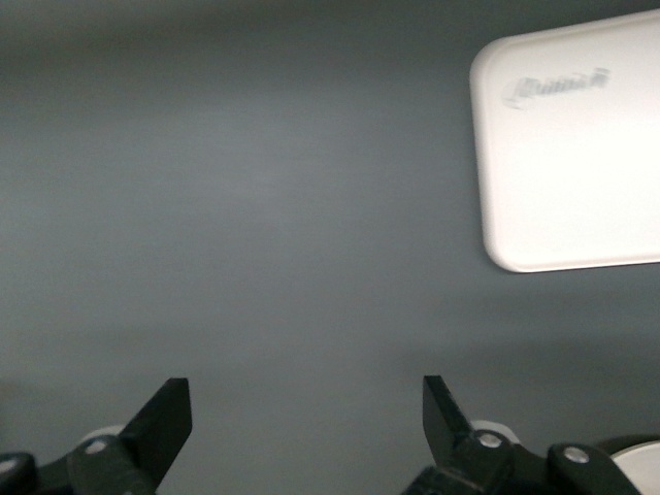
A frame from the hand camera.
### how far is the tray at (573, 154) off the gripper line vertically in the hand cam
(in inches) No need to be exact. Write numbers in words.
five inches up

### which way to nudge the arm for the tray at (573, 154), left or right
right

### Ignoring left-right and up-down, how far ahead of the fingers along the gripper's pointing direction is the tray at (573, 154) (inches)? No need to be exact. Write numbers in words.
nine inches

